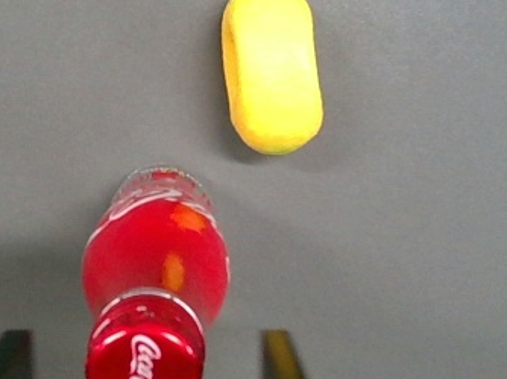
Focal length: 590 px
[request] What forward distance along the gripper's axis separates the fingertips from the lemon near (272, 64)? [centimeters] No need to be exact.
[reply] 11 centimeters
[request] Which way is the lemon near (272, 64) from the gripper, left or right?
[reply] right
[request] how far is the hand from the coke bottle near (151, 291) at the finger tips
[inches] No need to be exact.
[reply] 1 inch
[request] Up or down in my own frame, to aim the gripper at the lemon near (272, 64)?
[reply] up
